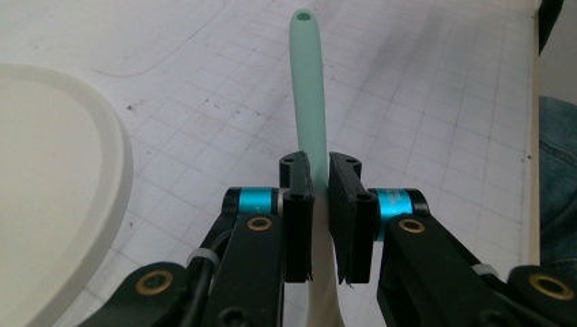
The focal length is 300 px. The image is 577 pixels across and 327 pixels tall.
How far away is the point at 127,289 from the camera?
5.3 centimetres

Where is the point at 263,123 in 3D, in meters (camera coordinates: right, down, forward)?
(-0.017, -0.027, 0.203)

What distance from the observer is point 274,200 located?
0.07 metres

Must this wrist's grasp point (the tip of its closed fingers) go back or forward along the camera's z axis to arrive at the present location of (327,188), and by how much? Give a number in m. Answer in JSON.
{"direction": "back", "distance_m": 0.018}

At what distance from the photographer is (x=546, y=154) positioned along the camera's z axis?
0.29 m

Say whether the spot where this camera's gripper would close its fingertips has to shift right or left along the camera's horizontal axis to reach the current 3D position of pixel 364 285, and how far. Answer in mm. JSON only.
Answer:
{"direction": "right", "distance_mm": 27}

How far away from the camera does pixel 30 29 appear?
248mm

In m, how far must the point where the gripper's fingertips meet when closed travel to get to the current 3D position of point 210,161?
0.09

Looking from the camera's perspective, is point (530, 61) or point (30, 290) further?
point (530, 61)

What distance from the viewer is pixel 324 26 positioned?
27.1 cm

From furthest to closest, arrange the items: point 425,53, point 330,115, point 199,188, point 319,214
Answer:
point 425,53, point 330,115, point 199,188, point 319,214

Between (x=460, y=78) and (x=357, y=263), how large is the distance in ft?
0.74

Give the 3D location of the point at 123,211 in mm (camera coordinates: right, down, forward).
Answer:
(-90, 27, 161)

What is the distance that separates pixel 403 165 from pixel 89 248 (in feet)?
0.59

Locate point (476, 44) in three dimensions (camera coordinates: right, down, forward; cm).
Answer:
(17.3, -10.9, 26.9)

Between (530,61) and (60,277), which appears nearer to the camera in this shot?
(60,277)

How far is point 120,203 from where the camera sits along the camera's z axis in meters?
0.16

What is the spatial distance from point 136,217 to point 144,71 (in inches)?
4.81

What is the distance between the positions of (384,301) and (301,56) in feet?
0.33

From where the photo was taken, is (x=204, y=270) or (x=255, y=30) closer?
(x=204, y=270)

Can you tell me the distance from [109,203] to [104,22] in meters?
0.19

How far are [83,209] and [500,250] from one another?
0.22 metres

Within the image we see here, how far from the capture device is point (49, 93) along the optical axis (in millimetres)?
194

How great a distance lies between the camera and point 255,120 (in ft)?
0.67

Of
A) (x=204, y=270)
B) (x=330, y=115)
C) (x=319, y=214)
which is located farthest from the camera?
(x=330, y=115)

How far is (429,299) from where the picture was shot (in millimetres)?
50

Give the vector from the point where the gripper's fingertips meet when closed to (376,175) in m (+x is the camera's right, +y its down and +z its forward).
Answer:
(0.045, 0.000, 0.071)
